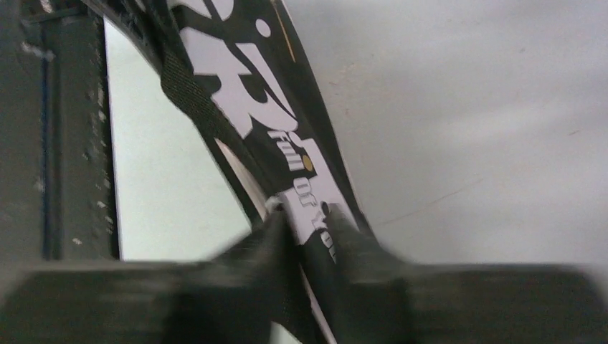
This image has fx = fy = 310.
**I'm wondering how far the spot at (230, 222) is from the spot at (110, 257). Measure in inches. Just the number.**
4.5

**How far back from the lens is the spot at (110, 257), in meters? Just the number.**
0.283

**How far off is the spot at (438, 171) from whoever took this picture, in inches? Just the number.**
12.0

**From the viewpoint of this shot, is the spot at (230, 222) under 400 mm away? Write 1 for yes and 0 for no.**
1

